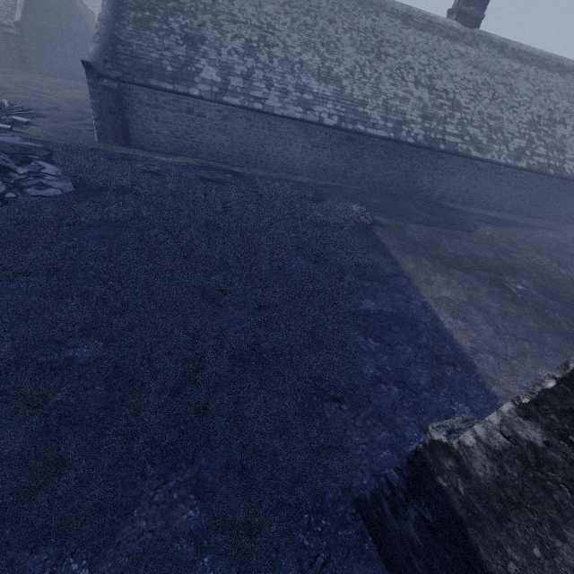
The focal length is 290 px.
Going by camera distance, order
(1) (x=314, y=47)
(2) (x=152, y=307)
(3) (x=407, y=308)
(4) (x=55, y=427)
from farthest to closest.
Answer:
(1) (x=314, y=47), (3) (x=407, y=308), (2) (x=152, y=307), (4) (x=55, y=427)

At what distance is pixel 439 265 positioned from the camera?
11.1 meters

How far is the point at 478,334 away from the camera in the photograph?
26.6 ft

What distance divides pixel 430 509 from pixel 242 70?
1768cm

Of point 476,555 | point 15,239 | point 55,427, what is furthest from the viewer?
point 15,239

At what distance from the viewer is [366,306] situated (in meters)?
8.06

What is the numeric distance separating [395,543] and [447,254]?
11100 mm

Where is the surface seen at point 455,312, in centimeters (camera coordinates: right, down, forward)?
(511, 78, 873)

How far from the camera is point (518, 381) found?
273 inches

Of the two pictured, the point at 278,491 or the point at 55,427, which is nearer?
the point at 278,491

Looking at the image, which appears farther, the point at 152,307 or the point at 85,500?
the point at 152,307

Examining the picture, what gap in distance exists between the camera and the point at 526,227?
17844 millimetres

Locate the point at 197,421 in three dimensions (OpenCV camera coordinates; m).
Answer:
(-1.40, 2.10, 4.49)

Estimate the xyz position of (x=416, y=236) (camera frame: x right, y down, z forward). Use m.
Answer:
(5.86, -2.29, 12.98)

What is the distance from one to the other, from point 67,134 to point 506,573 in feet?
65.1

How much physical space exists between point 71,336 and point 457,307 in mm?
10042

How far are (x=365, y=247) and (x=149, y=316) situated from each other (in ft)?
26.6

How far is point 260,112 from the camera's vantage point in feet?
46.9

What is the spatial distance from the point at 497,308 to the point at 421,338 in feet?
13.1

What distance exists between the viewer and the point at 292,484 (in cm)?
411

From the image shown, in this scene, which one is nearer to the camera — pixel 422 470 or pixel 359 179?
pixel 422 470

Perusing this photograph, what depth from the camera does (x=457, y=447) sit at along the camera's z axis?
8.70 ft

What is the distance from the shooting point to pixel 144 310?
19.2 feet
